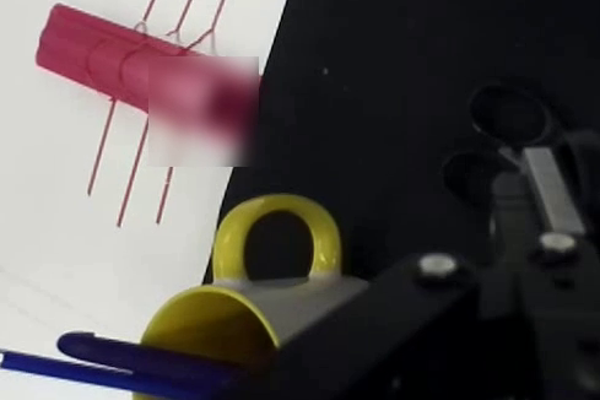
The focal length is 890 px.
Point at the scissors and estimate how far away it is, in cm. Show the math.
Location: (517, 122)
Edges: (444, 185), (535, 94)
Size in the image = √((535 − 444)² + (185 − 94)²) = 129 px
True size ≈ 6.0 cm
Depth = focal length × true size ÷ size in the image = 890 × 6.0 ÷ 129 = 41.4 cm
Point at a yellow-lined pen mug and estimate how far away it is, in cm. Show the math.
Location: (227, 336)
Edges: (164, 349), (334, 221)
Size in the image = √((334 − 164)² + (349 − 221)²) = 213 px
True size ≈ 9.3 cm
Depth = focal length × true size ÷ size in the image = 890 × 9.3 ÷ 213 = 38.9 cm
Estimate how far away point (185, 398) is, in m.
0.364
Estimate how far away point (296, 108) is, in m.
0.470
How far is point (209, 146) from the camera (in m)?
0.499
